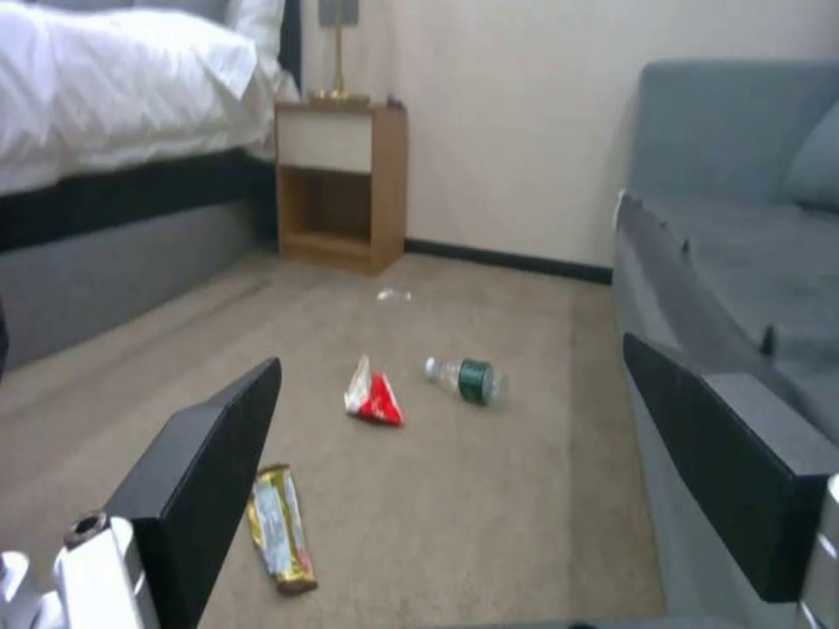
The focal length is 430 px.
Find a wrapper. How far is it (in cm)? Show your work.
Position in the image: (278, 528)
Opposite edges: (252, 537), (302, 525)
Size in the image = √((302 - 252)² + (537 - 525)²) = 51 px
Actual size ≈ 6.6 cm
Depth = focal length · actual size / size in the image = 430 · 6.6 / 51 = 55.6 cm
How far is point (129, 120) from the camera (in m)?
1.040
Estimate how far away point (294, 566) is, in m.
0.532
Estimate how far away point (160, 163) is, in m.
1.202
